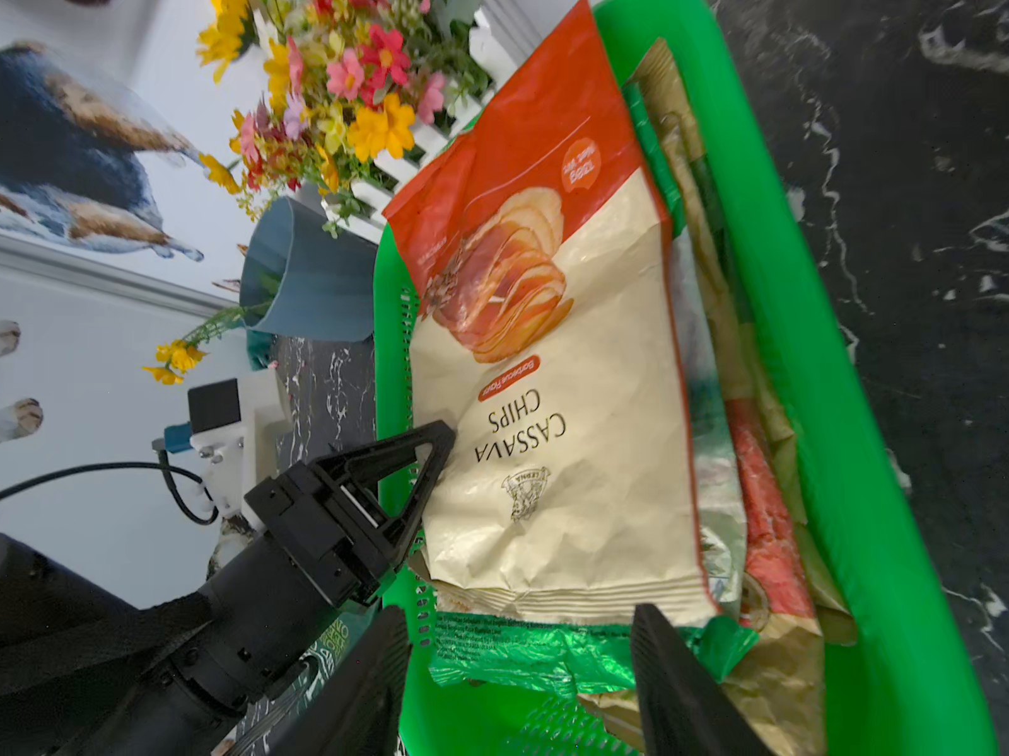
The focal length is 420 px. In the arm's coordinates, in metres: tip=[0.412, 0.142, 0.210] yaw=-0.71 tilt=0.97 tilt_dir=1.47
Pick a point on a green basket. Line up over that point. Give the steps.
Green basket: at (905, 699)
Where the gripper would land: (679, 579)
Gap right in the picture ≈ 0.063 m
Gap up in the picture ≈ -0.025 m
Picture right, in the arm's axes = (cos(yaw), sin(yaw)) = (cos(-0.71), sin(-0.71)) = (0.758, -0.652)
Picture up, in the arm's axes = (-sin(yaw), cos(yaw)) = (0.652, 0.758)
Move = gap right * picture right + gap up * picture up = 0.063 * (0.758, -0.652) + (-0.025) * (0.652, 0.758) = (0.031, -0.060) m
New position = tip + move = (0.412, 0.142) + (0.031, -0.060) = (0.443, 0.082) m
Length of the move = sqrt(0.031^2 + (-0.060)^2) = 0.068 m
Lined up to begin with (within 0.02 m)? 0.068 >= 0.02, so no
